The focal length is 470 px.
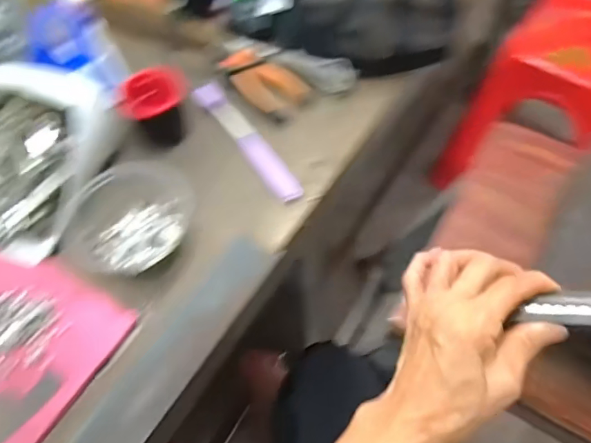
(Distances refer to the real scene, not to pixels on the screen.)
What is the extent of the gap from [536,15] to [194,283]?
1.025 metres

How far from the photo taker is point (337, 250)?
1052mm

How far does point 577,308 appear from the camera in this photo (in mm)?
299

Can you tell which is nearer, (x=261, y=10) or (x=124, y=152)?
(x=124, y=152)

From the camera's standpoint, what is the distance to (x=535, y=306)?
0.307m

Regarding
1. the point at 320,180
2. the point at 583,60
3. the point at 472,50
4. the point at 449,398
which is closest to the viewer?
the point at 449,398

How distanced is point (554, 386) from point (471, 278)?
0.183 meters

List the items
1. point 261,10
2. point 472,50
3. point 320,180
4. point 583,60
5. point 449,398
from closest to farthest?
point 449,398
point 320,180
point 261,10
point 583,60
point 472,50

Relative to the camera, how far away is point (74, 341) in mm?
400

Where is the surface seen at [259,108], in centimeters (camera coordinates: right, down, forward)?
(-4.1, -12.9, 53.4)

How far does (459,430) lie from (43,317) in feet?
1.131

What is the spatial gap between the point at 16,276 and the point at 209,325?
18.4 centimetres

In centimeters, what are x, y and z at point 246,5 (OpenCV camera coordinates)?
(-6.2, -27.4, 59.1)

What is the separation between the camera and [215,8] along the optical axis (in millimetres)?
587

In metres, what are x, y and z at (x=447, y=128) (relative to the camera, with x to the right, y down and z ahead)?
(0.423, -0.258, 1.295)

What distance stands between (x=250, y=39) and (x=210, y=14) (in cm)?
6.1

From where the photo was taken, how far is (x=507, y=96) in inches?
43.05

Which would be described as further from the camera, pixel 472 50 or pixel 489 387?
pixel 472 50

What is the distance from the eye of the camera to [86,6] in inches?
24.05

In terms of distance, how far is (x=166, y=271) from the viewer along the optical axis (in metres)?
0.436

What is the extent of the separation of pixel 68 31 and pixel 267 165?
0.303 metres

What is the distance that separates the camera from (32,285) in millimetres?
425

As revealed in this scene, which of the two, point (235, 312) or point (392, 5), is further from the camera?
point (392, 5)
